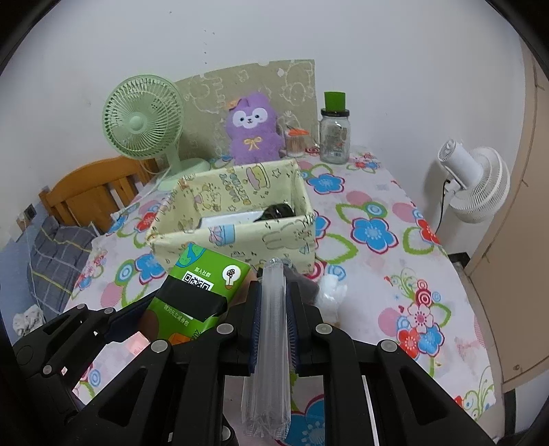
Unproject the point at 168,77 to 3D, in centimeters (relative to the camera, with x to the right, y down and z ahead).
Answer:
(-31.5, -48.0, 44.9)

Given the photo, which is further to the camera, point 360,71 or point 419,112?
point 419,112

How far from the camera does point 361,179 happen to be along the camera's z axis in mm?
441

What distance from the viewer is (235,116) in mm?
489

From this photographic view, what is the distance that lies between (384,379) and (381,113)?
700 mm

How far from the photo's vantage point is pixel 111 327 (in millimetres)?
88

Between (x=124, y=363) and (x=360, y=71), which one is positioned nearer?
(x=124, y=363)

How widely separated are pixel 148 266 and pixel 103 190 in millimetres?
678

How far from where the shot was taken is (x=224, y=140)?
1.998 feet

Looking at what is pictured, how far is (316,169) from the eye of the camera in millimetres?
497

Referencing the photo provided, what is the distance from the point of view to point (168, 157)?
20.50 inches

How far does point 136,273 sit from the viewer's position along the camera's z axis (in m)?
0.31

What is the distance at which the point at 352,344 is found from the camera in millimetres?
67

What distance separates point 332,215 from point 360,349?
309 mm

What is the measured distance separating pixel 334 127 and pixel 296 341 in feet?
1.63

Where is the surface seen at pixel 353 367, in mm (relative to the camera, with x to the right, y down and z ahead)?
(26, 43, 56)

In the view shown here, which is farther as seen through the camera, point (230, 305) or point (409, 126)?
point (409, 126)

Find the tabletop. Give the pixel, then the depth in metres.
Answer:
[377,274], 0.260 metres
